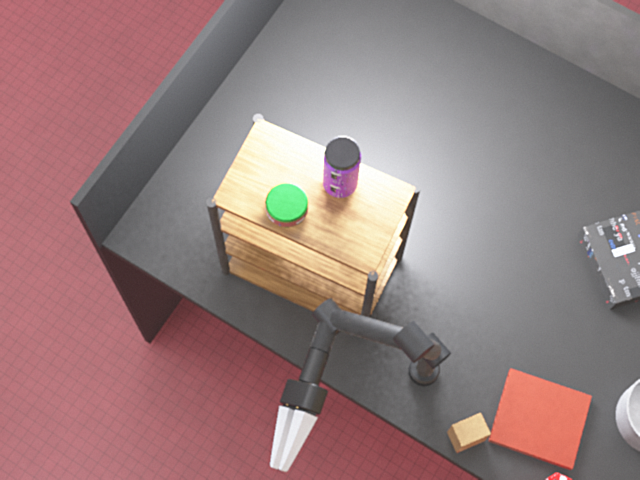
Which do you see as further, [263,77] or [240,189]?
[263,77]

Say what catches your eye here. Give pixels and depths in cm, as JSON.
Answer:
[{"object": "jar", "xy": [341, 166], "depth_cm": 196.6}, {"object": "box", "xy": [540, 419], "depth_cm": 235.3}]

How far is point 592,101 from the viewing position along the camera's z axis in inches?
104.79

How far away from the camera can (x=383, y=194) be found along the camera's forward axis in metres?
2.102

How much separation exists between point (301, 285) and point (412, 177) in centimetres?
45.3

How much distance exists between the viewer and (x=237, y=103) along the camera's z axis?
8.678 ft

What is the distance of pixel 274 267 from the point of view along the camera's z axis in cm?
233.3

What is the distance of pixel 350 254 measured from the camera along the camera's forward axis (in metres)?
2.056

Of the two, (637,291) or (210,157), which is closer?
(637,291)

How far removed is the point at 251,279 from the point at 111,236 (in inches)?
14.04

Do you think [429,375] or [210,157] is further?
[210,157]

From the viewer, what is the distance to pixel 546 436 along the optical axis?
2.340m

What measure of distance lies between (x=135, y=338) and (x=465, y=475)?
111.7cm

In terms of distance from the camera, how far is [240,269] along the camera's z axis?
247.4 centimetres

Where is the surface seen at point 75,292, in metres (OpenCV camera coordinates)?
(-0.790, 0.170, 3.394)

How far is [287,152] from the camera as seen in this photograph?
2131mm

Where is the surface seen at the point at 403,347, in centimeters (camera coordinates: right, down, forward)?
(15.3, 19.7, 192.4)

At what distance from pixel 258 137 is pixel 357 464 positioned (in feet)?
4.650
